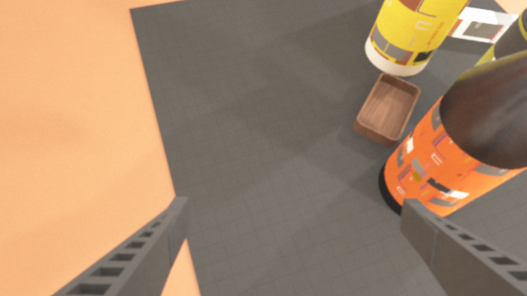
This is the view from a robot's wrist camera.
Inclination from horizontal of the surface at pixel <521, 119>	62°
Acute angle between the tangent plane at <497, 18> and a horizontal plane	1°
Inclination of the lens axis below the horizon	60°
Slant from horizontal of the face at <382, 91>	0°
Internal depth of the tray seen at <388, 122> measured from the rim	0.011 metres
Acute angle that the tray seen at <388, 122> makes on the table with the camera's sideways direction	59°
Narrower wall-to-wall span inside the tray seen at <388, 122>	0.037 metres
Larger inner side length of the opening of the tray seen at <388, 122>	0.069 metres
